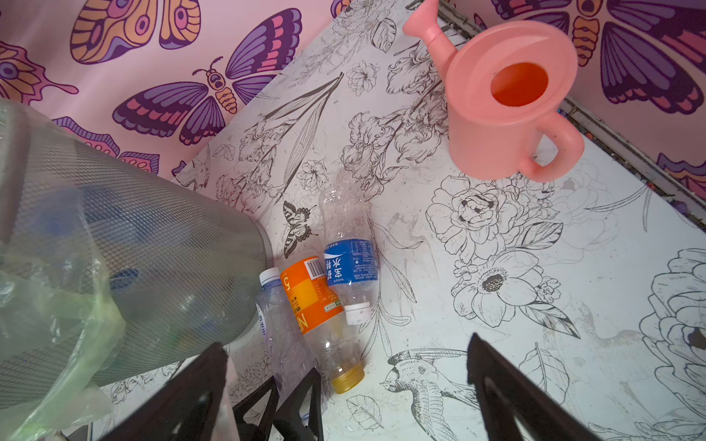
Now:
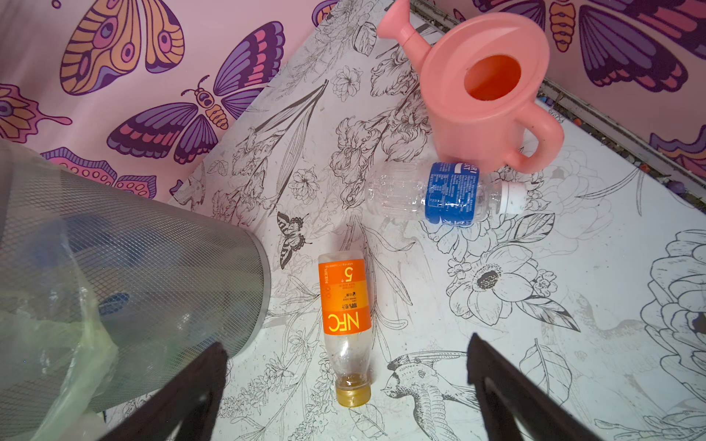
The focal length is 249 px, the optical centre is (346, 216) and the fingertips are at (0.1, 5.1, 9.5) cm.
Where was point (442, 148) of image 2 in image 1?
[458, 150]
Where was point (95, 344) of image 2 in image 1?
[105, 317]
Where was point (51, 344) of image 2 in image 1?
[62, 314]
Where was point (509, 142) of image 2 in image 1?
[525, 149]
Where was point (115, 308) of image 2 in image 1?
[125, 283]
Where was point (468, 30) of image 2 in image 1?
[498, 35]
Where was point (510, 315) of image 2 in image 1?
[513, 318]
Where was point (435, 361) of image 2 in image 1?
[436, 359]
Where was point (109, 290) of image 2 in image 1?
[120, 264]
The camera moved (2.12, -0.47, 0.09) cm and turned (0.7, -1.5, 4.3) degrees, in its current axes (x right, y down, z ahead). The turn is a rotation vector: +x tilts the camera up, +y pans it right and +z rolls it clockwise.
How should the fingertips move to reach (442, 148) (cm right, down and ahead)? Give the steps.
Same point in image 1: (458, 150)
Lens distortion: small
With the camera's turn undone = (458, 150) rotated by (-0.7, 1.5, -4.3) degrees = (460, 144)
Disparity in x = 460 − 442 = 18 px
Pixels from centre = 460 − 346 = 114 px
Depth = (focal length × move right − pixels from centre × move ahead) / disparity = (249 × 2.12 − 114 × 0.09) / 18 = (527.88 − 10.26) / 18 = 517.62 / 18 = 28.8 cm
Right of the camera ≈ 11.2 cm
Down from the camera ≈ -7.4 cm
Offset = (right, down, depth) − fingertips = (11.2, -7.4, 28.8) − (0.1, 5.1, 9.5) = (11.1, -12.5, 19.3) cm
Between the fingers? no
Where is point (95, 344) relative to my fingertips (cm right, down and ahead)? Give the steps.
Same point in image 1: (105, 317)
Lens distortion: small
With the camera's turn undone = (105, 317) rotated by (-0.7, 1.5, -4.3) degrees = (124, 335)
Disparity in x = 124 − 95 = 29 px
Pixels from centre = 124 − 346 = -222 px
Depth = (focal length × move right − pixels from centre × move ahead) / disparity = (249 × 2.12 − (-222) × 0.09) / 29 = (527.88 − (-19.98)) / 29 = 547.86 / 29 = 18.9 cm
Right of the camera ≈ -19.1 cm
Down from the camera ≈ 9.1 cm
Offset = (right, down, depth) − fingertips = (-19.1, 9.1, 18.9) − (0.1, 5.1, 9.5) = (-19.2, 4.0, 9.4) cm
Between the fingers? no
